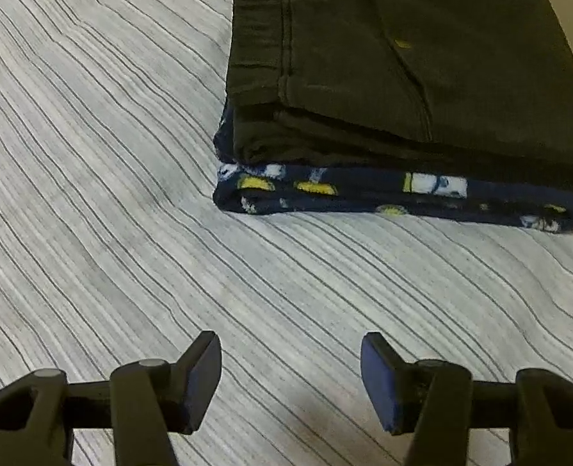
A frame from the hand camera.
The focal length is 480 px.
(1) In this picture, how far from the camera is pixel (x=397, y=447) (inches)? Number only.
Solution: 11.9
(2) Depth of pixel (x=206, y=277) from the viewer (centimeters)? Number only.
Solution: 35.8
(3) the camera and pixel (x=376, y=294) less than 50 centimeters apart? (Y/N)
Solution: Y
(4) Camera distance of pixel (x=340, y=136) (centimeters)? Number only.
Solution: 32.1
